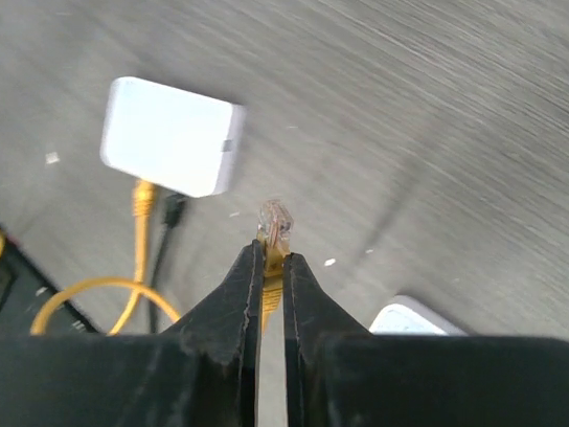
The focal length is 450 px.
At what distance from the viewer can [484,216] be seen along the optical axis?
0.269 metres

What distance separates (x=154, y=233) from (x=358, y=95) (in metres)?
0.198

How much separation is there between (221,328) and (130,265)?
0.328m

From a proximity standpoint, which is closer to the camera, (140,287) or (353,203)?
(353,203)

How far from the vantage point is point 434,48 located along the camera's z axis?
0.270 meters

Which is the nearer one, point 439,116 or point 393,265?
point 439,116

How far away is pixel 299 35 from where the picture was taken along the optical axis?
304 millimetres

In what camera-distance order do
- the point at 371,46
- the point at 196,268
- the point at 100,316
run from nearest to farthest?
1. the point at 371,46
2. the point at 196,268
3. the point at 100,316

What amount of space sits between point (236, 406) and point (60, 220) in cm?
41.6

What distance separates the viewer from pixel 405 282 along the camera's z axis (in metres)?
0.292

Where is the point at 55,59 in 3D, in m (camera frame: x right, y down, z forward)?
(-0.204, -0.138, 0.399)

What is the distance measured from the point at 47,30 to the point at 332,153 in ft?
0.950

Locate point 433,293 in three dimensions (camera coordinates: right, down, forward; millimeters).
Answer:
(94, 51, 286)

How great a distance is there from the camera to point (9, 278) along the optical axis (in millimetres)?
444

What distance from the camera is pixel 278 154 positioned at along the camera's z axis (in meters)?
0.320

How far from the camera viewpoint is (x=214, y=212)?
34.6cm

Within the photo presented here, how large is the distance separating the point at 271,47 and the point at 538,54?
0.544 feet

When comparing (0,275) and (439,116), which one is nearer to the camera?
(439,116)

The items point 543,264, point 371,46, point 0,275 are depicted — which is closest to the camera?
point 543,264

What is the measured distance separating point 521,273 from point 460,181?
0.064 metres

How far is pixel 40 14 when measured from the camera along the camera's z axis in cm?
40.1

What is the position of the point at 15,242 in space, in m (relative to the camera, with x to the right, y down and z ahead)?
(-0.269, 0.029, 0.448)

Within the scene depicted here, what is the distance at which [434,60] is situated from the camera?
271mm
